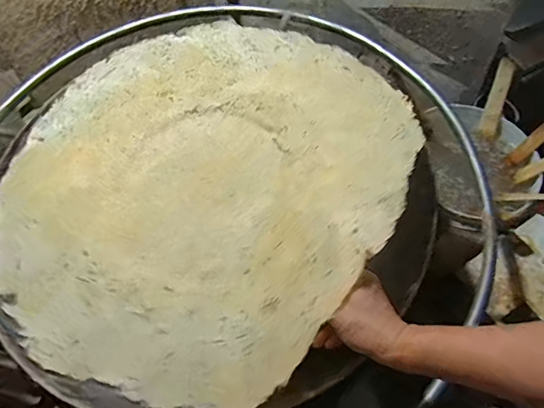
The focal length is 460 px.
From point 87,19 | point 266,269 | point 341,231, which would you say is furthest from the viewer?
point 87,19

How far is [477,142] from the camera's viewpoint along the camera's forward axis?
96.4 centimetres

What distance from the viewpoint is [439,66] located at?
104.4cm

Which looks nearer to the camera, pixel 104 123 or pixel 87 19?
pixel 104 123

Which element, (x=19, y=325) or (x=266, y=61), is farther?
(x=266, y=61)

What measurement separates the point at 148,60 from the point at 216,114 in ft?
0.580

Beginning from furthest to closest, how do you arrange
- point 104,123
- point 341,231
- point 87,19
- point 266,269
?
point 87,19 → point 104,123 → point 266,269 → point 341,231

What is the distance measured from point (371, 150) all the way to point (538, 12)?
1.116 meters

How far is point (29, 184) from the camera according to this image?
0.693 metres

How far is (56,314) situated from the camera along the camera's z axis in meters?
0.601

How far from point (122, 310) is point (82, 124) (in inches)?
12.67

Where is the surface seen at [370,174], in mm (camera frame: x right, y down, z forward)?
(126, -38, 579)

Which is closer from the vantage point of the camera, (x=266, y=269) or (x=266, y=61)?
(x=266, y=269)

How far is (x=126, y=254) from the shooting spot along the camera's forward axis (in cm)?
63.4

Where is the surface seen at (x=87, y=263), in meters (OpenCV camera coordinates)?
(-0.238, 0.076, 0.630)

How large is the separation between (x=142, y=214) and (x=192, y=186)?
0.254 feet

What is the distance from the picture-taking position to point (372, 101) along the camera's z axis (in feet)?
2.265

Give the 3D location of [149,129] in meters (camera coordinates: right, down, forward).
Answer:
(-0.190, -0.119, 0.730)

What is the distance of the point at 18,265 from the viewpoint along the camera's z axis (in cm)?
63.8

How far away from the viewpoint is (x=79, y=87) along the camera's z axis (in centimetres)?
78.0

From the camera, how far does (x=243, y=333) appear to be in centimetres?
56.9

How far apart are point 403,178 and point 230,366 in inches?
11.66

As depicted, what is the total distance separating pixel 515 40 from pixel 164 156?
1162 millimetres
